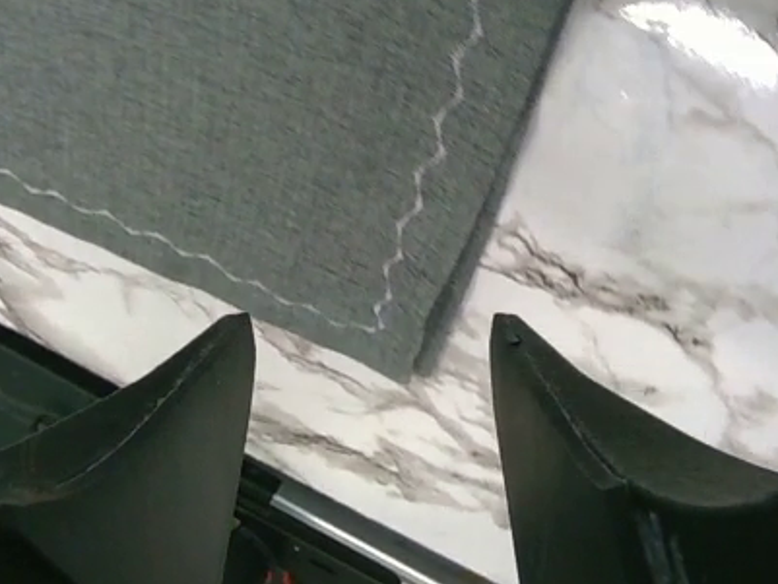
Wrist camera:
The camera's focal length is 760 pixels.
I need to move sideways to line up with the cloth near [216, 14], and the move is 50 millimetres left.
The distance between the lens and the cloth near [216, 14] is 236 millimetres.
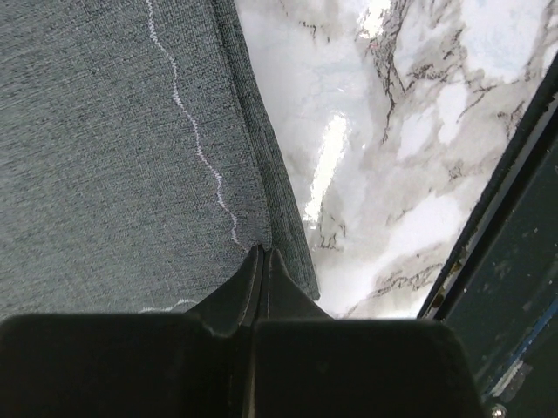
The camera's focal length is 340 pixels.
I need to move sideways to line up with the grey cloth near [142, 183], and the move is 59 millimetres left.
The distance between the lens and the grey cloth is 159 millimetres.
